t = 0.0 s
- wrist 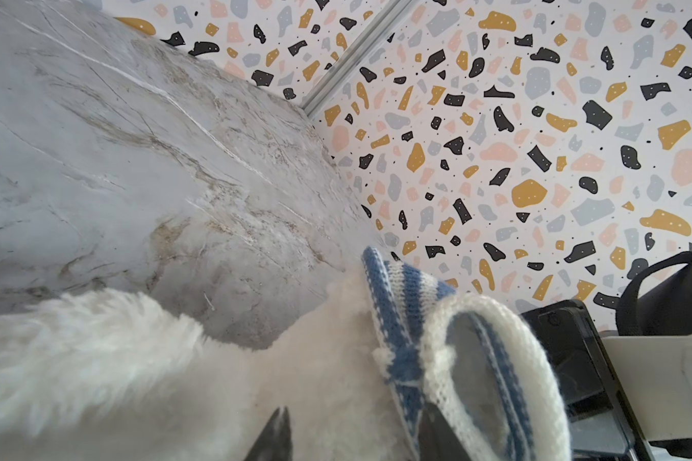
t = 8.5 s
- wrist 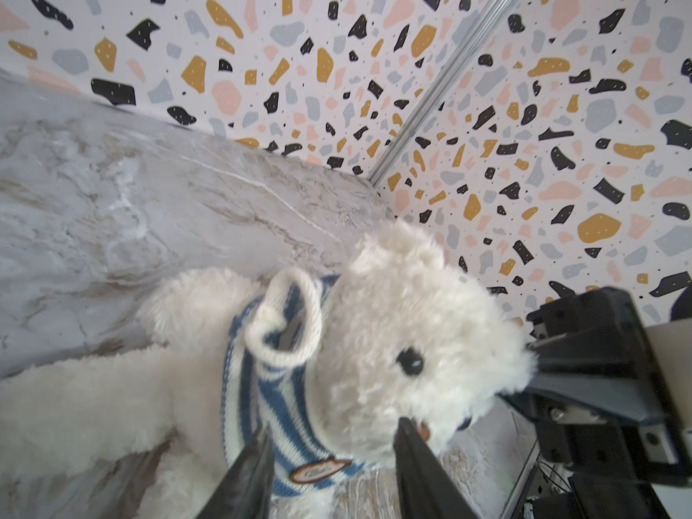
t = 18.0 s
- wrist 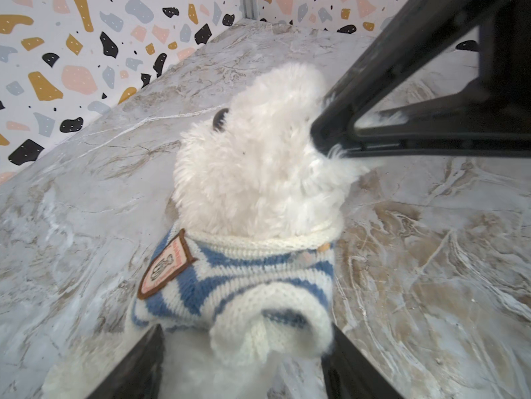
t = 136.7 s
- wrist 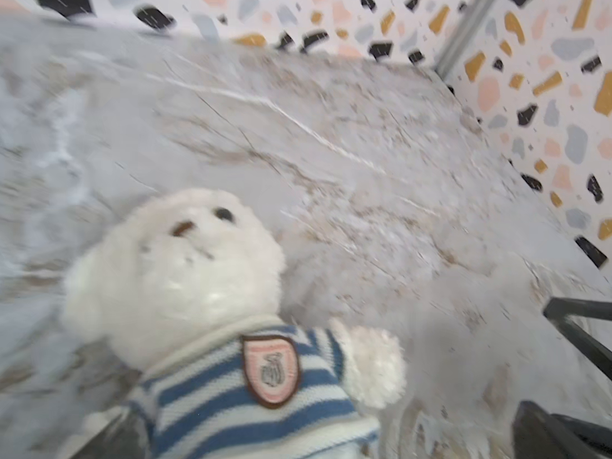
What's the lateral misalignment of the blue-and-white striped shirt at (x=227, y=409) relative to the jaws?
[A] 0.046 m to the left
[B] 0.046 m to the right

[A]

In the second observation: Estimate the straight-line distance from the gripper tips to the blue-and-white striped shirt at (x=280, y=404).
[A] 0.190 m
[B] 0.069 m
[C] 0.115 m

[B]

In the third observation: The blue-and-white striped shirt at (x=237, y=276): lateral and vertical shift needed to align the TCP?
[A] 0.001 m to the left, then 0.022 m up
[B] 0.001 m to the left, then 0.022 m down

[A]

